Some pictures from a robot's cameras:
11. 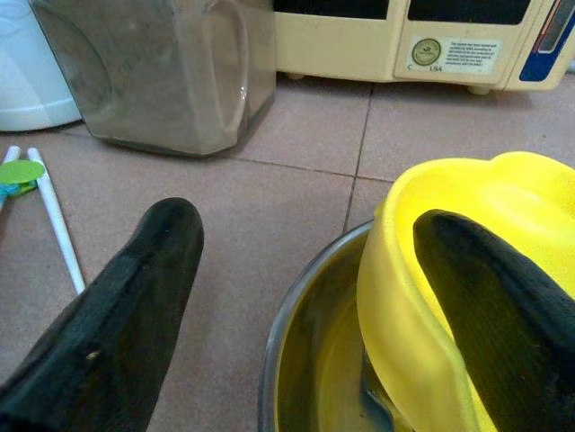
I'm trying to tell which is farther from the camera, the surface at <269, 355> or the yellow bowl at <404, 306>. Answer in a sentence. From the camera's viewpoint, the farther of the surface at <269, 355> and the yellow bowl at <404, 306> is the surface at <269, 355>.
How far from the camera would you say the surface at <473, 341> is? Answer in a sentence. Relative to the camera, the surface at <473, 341> sits at a depth of 8.0 centimetres.
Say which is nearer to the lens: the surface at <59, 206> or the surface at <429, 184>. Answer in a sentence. Comparing how far the surface at <59, 206> and the surface at <429, 184> are from the camera, the nearer is the surface at <429, 184>.
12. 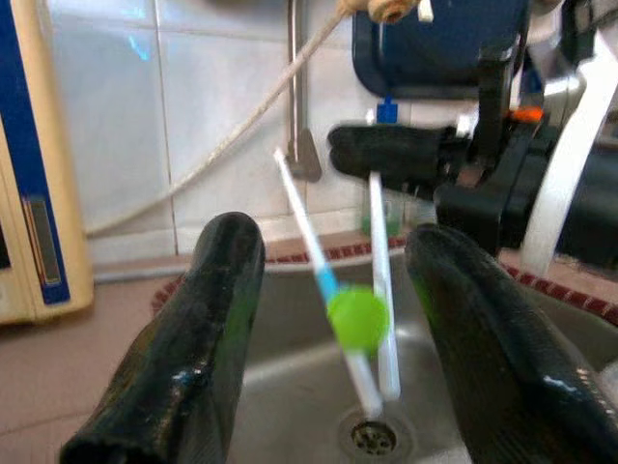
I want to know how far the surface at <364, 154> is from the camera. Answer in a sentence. From the viewpoint of this photo, the surface at <364, 154> is 19.9 centimetres away.
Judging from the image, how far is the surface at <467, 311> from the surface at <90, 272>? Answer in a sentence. The direct distance between the surface at <467, 311> and the surface at <90, 272> works out to 35.8 centimetres.
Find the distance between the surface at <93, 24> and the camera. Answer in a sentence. The camera is separated from the surface at <93, 24> by 42.2 centimetres.
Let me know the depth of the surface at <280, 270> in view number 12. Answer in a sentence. Relative to the camera, the surface at <280, 270> in view number 12 sits at a depth of 49.3 centimetres.
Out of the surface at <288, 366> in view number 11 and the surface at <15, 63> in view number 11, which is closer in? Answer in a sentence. The nearer to the camera, of the surface at <288, 366> in view number 11 and the surface at <15, 63> in view number 11, is the surface at <288, 366> in view number 11.
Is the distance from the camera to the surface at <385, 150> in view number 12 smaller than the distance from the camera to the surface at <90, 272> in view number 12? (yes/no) Yes
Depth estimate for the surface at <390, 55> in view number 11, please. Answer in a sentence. The surface at <390, 55> in view number 11 is at a depth of 26.3 centimetres.
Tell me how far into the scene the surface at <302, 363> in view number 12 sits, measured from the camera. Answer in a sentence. In camera coordinates, the surface at <302, 363> in view number 12 has a depth of 53.4 centimetres.
